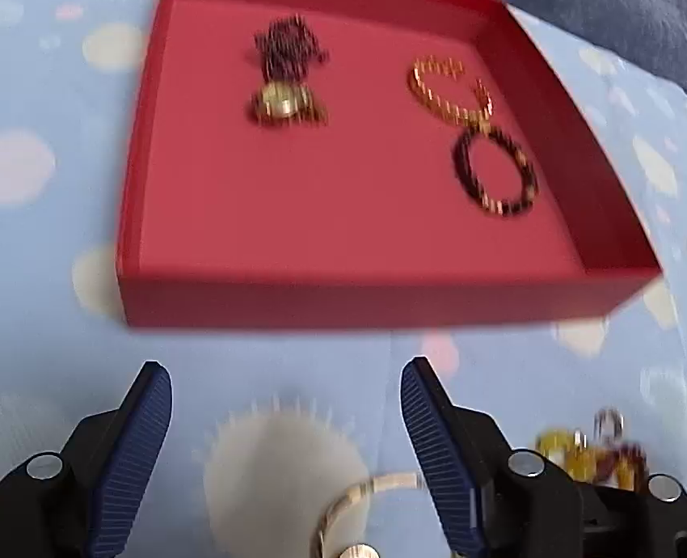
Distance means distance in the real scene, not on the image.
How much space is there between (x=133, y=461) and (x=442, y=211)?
202mm

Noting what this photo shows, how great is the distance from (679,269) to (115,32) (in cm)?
41.6

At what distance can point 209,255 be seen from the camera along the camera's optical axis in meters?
0.199

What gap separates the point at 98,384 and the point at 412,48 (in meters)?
0.295

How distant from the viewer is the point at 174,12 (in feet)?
0.890

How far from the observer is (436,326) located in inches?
8.23

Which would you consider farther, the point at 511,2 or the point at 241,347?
the point at 511,2

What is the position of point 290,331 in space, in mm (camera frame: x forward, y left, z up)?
(189, 20, -20)

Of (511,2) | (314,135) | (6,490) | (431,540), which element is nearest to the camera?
(6,490)

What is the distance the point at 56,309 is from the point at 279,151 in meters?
0.130

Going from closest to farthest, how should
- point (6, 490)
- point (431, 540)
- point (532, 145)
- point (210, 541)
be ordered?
1. point (6, 490)
2. point (210, 541)
3. point (431, 540)
4. point (532, 145)

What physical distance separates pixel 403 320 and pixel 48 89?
0.213 meters

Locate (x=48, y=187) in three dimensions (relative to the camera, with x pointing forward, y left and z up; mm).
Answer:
(189, 130, 39)

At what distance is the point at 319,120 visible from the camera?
25.7 cm

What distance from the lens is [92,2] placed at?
10.25 inches

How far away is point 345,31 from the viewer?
31.2 centimetres

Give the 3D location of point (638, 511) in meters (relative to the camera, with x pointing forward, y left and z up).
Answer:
(0.069, -0.052, -0.041)

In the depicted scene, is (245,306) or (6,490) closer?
(6,490)

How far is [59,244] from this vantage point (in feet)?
0.588

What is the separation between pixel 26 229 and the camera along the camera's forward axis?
177 millimetres

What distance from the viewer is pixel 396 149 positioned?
266mm

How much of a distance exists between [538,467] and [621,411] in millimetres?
190

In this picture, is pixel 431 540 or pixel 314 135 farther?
pixel 314 135
